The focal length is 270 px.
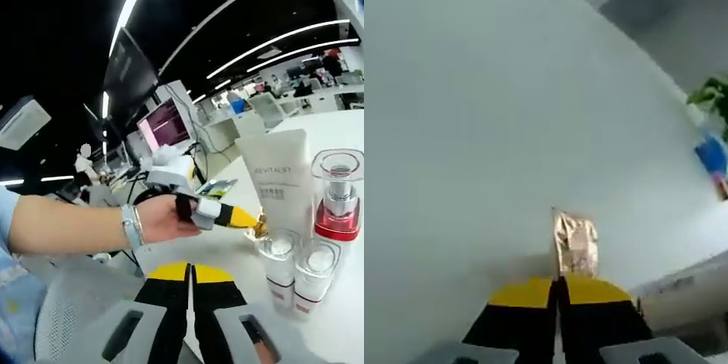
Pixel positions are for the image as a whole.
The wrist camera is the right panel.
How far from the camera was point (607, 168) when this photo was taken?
29.3 centimetres

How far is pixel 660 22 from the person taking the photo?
8.310ft

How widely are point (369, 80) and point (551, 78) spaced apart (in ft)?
0.735

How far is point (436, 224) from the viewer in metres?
0.138

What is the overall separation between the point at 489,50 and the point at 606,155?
17.8 centimetres

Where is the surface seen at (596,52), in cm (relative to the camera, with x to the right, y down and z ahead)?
(10.9, -27.8, 53.1)

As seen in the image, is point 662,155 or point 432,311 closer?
point 432,311

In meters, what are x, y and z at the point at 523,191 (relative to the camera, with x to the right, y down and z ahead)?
(-0.016, 0.007, 0.194)

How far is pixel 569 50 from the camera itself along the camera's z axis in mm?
424

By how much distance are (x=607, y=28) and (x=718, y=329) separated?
0.957m

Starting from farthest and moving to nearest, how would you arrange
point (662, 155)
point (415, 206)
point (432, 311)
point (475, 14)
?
1. point (662, 155)
2. point (475, 14)
3. point (415, 206)
4. point (432, 311)

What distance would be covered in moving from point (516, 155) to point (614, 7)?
3.695 m

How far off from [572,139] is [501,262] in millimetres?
162

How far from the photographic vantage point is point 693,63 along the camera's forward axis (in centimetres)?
228.0

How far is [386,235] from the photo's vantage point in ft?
0.382

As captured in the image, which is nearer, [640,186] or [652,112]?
[640,186]

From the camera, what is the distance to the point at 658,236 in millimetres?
296

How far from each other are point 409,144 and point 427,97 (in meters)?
0.047

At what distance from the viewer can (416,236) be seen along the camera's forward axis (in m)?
0.128

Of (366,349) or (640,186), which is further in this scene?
(640,186)

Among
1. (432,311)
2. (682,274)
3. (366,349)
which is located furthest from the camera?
(682,274)

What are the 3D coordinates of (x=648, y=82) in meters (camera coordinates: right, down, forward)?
(0.322, -0.309, 0.764)

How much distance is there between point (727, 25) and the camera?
197.4cm
